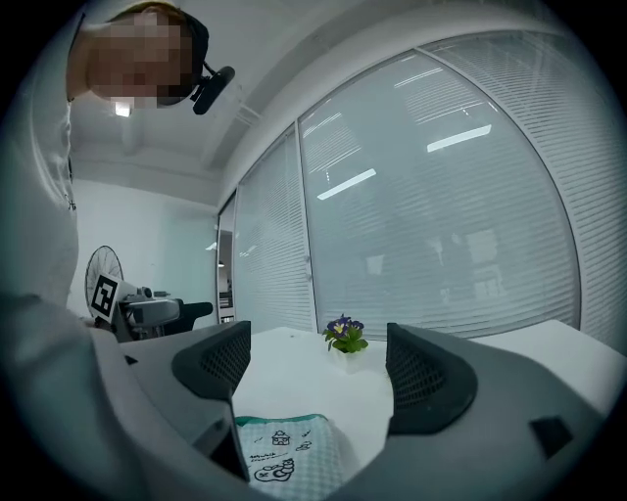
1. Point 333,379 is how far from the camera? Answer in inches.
11.5 in
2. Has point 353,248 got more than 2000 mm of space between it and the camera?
nope
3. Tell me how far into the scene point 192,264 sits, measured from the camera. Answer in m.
1.763 m
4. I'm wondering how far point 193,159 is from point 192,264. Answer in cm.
191.0 cm
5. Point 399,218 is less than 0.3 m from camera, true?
nope
